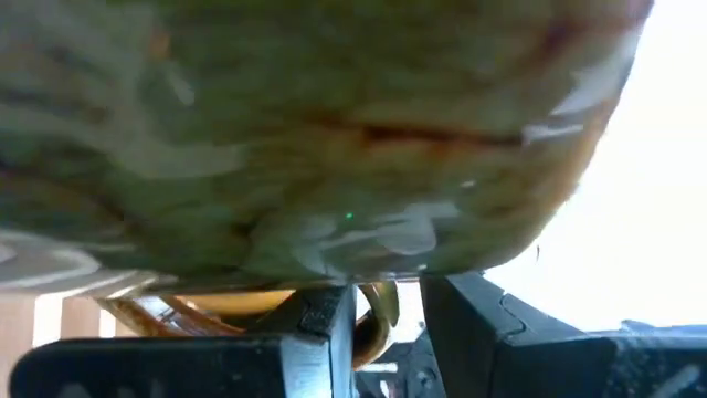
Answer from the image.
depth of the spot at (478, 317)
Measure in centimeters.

It's 6.6 centimeters away.

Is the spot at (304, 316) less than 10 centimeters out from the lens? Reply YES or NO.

YES

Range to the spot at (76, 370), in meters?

It's about 0.036 meters away.

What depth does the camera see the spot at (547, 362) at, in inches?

That's 1.8 inches.

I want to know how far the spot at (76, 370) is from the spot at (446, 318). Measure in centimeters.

It's about 6.8 centimeters.

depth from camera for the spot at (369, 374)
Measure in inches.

I'd say 13.4 inches.

